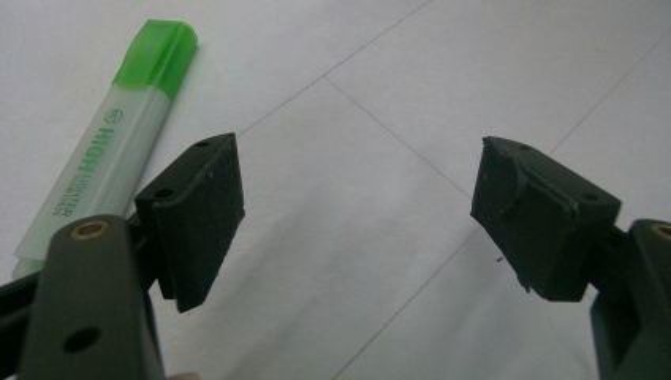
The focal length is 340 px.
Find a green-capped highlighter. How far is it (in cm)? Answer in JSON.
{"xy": [97, 182], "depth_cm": 12.2}
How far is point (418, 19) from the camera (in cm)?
16.9
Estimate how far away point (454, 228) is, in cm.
12.3
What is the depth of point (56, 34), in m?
0.176
